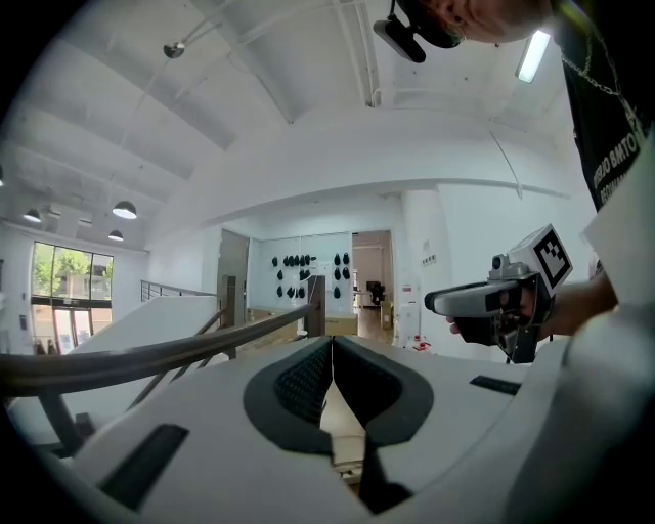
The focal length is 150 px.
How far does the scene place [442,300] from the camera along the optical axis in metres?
0.153

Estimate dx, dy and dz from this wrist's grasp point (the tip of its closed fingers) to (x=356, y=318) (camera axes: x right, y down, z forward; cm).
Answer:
(51.7, 104.1, 266.2)

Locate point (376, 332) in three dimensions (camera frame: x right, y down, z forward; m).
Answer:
(1.114, 1.684, 3.357)

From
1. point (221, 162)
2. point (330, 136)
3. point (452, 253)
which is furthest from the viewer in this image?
point (221, 162)

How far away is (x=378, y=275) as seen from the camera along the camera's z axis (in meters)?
5.764

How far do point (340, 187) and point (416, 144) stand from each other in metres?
0.948

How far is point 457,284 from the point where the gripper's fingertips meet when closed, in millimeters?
1440

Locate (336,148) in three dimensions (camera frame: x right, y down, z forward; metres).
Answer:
(0.084, -1.259, 1.513)

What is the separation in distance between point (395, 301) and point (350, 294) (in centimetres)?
93.1

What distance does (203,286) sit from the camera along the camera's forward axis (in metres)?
2.406

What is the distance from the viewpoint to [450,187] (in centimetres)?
115.8

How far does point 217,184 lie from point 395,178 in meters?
2.694

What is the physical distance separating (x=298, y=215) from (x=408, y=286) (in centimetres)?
301.1

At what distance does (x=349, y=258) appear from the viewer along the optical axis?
330.4cm

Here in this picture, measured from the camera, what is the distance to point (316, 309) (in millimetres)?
1399

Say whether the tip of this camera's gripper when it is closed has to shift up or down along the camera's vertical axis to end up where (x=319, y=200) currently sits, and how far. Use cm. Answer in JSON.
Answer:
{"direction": "up", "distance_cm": 74.2}

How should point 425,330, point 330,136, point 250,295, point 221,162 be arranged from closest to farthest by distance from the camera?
point 330,136
point 425,330
point 221,162
point 250,295

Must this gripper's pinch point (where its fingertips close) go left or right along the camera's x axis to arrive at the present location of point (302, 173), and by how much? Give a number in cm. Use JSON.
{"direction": "left", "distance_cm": 30.5}

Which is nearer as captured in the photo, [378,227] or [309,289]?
[309,289]

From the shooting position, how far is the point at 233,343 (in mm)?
517

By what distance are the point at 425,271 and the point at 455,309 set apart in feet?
6.709

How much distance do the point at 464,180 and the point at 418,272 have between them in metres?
1.454

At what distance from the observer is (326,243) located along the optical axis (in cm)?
350.8

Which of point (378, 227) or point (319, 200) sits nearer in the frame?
point (319, 200)

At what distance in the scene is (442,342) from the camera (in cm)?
119.4

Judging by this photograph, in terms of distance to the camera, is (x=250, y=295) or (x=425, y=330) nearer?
(x=425, y=330)

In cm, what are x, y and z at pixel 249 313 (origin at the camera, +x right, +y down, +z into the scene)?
(-194.2, 129.8, 342.3)
